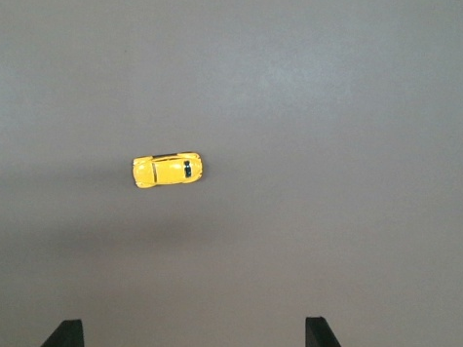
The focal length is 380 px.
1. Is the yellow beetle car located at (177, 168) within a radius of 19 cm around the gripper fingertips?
no
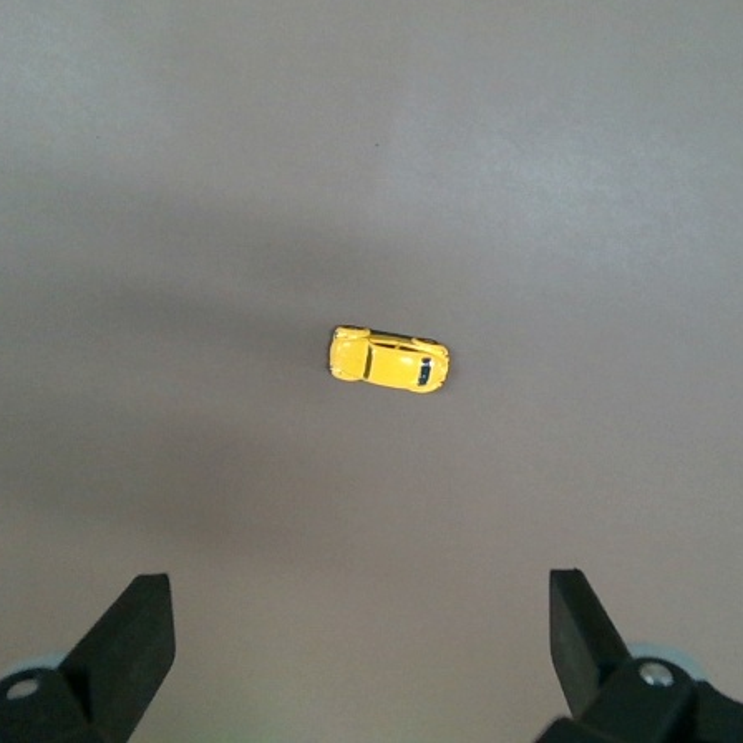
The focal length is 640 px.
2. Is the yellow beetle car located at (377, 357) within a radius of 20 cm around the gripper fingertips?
no
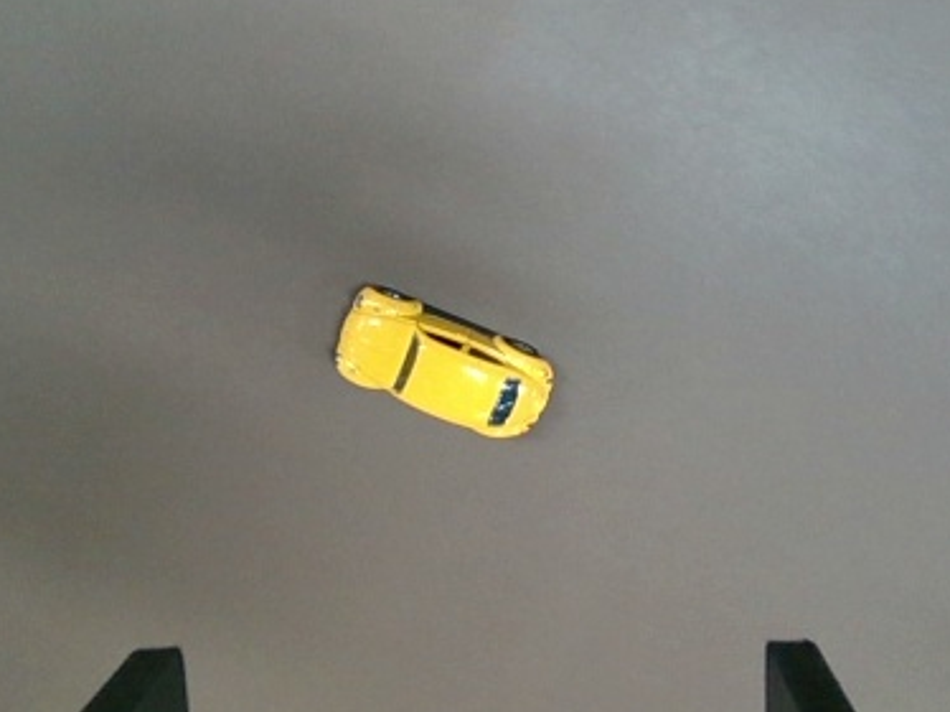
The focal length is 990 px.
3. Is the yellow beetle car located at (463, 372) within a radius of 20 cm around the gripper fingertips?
no
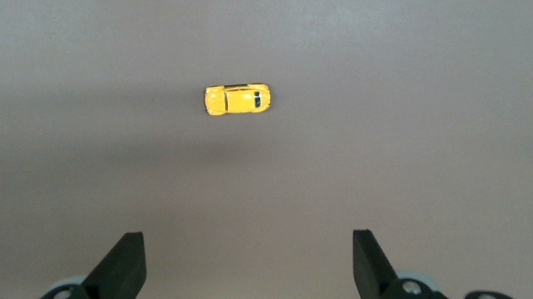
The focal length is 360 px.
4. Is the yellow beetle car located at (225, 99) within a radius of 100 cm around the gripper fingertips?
yes
